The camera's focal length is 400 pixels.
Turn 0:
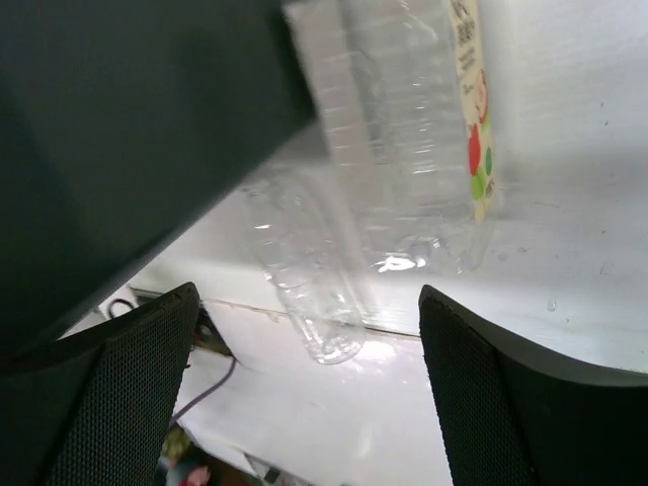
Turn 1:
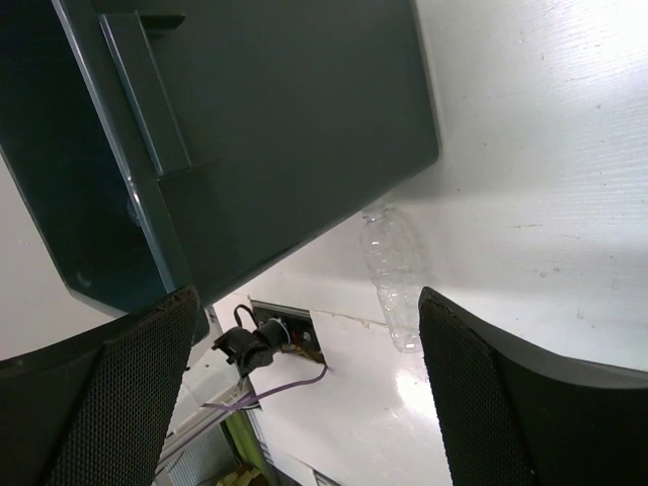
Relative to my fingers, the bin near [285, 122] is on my left.
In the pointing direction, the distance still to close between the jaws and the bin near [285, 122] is 15.9 cm.
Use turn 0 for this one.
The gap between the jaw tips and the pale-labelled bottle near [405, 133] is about 11.2 cm.
